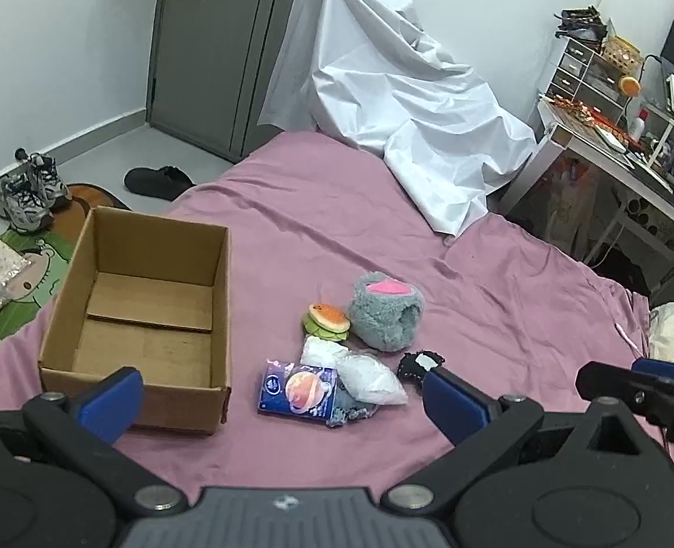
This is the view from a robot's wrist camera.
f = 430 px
What depth does the camera see point (x=235, y=46) at?
around 127.7 centimetres

Depth reading at point (x=511, y=176)?
around 85.8 centimetres

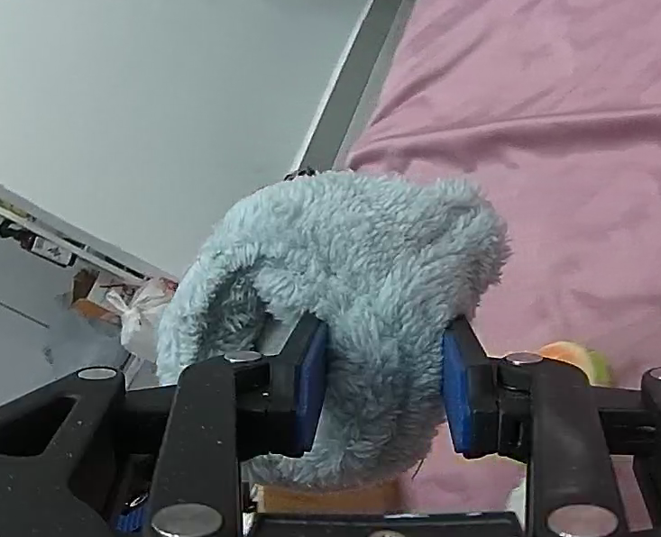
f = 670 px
What depth does the camera see point (x=261, y=86) at?
around 140.9 centimetres

Depth reading at point (x=323, y=229)?
around 13.6 centimetres

